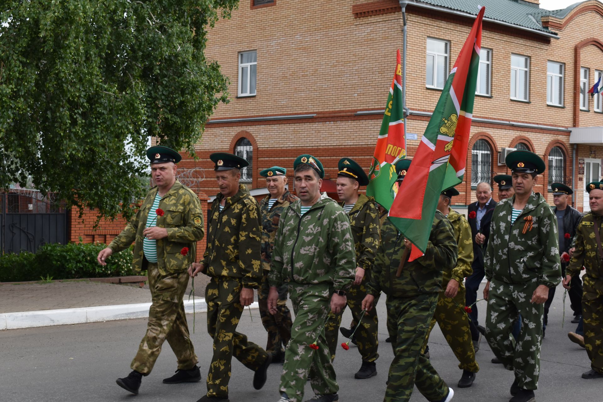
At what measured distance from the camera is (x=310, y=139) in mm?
23781

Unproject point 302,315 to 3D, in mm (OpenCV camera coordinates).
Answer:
(8, 870, 5438)

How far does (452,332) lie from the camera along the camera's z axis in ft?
21.7

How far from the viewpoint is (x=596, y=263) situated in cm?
752

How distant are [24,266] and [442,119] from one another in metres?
10.7

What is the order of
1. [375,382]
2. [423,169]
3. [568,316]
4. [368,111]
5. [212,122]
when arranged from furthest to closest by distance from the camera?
[212,122] → [368,111] → [568,316] → [375,382] → [423,169]

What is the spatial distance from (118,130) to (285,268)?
22.6 feet

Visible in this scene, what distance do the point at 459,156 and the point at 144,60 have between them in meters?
8.69

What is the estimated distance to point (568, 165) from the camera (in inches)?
1104

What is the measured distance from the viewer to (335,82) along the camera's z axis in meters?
23.2

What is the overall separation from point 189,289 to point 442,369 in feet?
22.0

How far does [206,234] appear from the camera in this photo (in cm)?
2012

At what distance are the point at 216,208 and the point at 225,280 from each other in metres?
0.70

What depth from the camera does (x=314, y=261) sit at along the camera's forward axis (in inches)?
217

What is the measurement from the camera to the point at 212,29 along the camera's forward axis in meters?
27.4

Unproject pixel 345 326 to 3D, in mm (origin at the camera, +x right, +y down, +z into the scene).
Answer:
(615, 1733, 9906)

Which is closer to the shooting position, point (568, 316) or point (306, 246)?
point (306, 246)

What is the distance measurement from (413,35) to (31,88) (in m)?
14.2

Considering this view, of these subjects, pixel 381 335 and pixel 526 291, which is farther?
pixel 381 335

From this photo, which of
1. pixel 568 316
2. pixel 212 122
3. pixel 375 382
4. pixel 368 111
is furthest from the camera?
pixel 212 122

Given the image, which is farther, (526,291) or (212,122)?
(212,122)

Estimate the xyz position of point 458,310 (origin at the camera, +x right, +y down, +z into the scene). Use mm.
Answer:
(1446, 1011, 6605)

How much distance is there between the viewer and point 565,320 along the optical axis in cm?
1103
